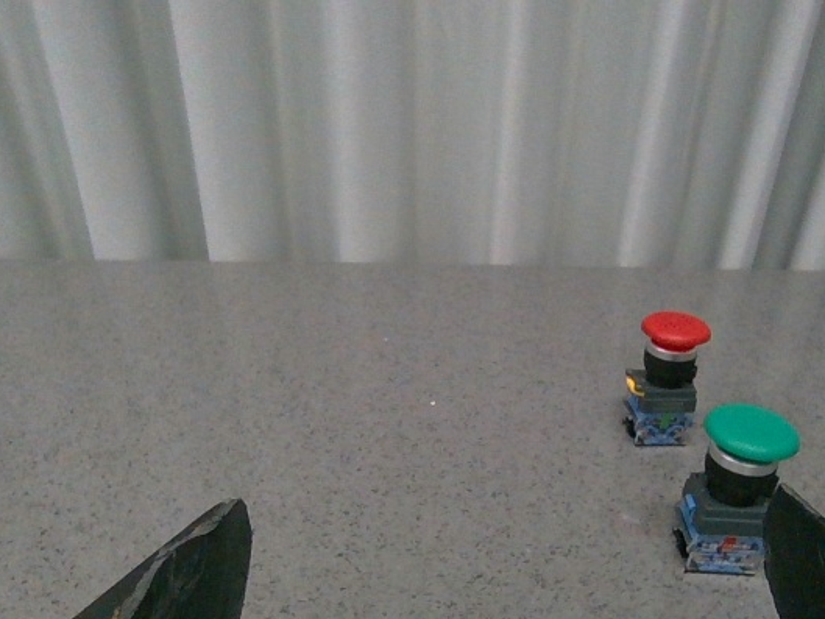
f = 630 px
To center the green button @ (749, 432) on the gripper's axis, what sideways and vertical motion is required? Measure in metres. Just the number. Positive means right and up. 0.122, -0.080
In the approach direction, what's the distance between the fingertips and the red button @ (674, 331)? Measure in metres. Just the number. 0.240
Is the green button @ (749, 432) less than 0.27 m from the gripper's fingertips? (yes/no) Yes
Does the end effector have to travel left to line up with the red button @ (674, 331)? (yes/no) No
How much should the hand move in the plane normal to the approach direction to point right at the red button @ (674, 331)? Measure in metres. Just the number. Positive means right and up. 0.124, -0.080
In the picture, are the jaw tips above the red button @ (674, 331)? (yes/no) No
